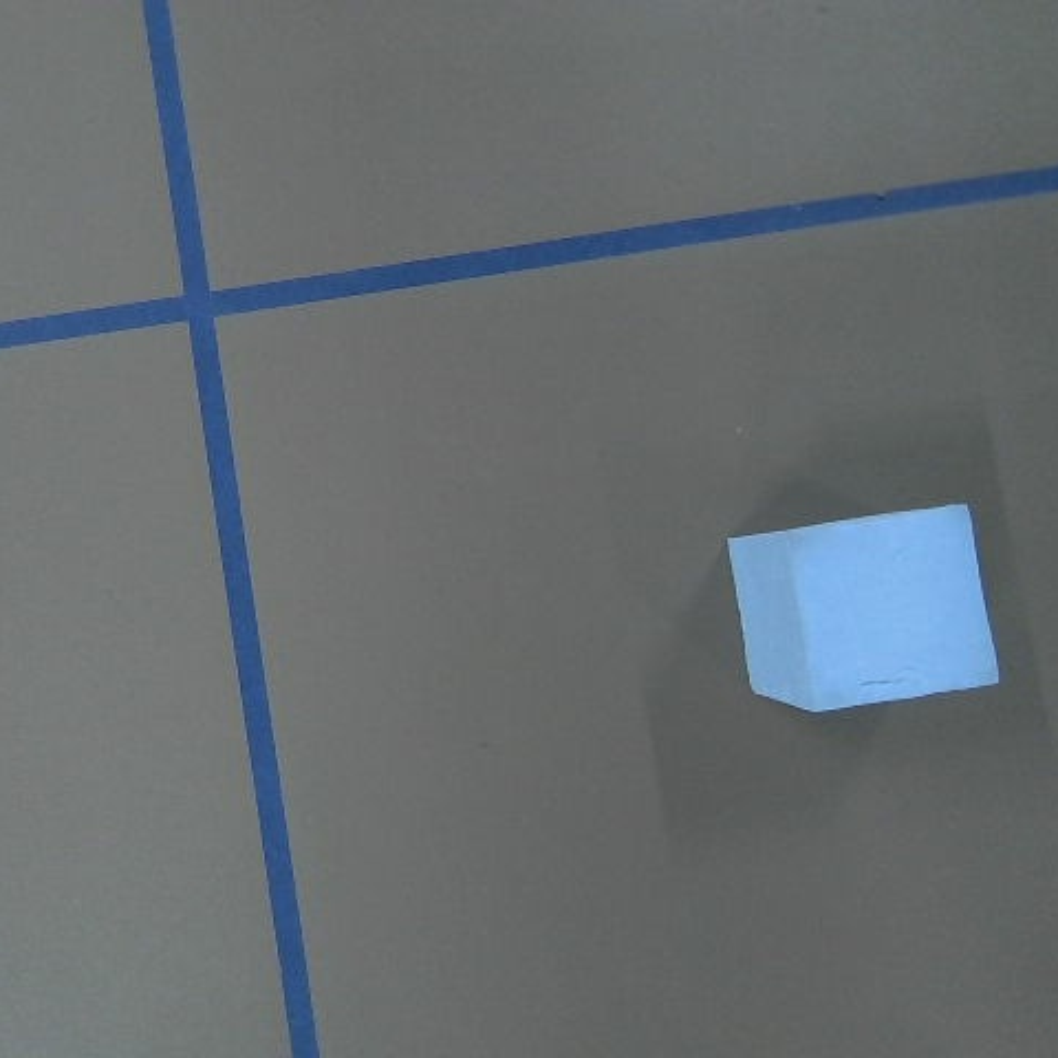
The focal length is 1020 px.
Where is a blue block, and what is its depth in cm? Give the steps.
Pixel: (862, 607)
Edges: (744, 630), (981, 592)
Span in the image = sqrt((981 - 744)**2 + (630 - 592)**2) = 240 px
True span ~ 7.9 cm
Distance from the camera = focal length * true span / span in the image = 1020 * 7.9 / 240 = 33.6 cm
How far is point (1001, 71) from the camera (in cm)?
39.8
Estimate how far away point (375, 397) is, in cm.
39.5
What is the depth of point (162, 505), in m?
0.394
